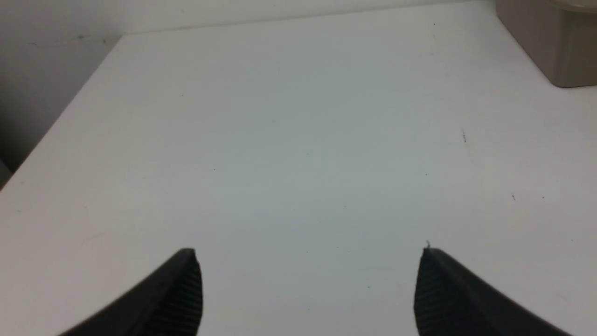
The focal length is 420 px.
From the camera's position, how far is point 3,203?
13.26 inches

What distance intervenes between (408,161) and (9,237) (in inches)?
11.87

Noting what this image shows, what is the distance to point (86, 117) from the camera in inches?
16.51

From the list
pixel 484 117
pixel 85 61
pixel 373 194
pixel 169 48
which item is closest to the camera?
pixel 373 194

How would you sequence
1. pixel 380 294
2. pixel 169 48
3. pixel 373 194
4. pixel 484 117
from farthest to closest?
pixel 169 48, pixel 484 117, pixel 373 194, pixel 380 294

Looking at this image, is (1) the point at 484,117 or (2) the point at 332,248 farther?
(1) the point at 484,117

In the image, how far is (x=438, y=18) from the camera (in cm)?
50.0

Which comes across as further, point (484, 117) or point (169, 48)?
point (169, 48)

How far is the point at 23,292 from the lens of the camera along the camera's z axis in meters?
0.272

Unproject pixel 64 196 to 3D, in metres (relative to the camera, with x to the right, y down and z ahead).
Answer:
(-0.188, 0.019, 0.336)

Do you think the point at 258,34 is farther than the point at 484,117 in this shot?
Yes

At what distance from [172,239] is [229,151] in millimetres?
96

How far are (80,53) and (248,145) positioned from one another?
1.220ft

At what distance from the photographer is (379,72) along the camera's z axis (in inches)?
16.81

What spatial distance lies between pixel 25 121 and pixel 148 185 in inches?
18.55

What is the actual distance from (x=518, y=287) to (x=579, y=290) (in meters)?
0.031

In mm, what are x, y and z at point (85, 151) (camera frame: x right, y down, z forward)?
(-191, -19, 377)

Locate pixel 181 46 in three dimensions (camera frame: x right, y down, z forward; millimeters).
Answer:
(-146, -154, 516)

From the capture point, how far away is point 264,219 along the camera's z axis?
0.298 metres

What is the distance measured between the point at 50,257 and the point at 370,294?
8.60 inches

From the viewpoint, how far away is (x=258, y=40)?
511 millimetres

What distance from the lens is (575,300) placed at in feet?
0.753

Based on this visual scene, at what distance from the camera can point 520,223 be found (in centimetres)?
27.1
